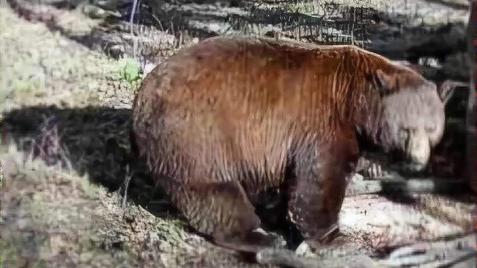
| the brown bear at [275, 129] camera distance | 4.20 m |
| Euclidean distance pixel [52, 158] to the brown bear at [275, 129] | 1.07 m |
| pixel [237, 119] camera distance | 4.16 m |
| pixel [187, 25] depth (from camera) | 4.36 m |
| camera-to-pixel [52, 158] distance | 4.37 m |
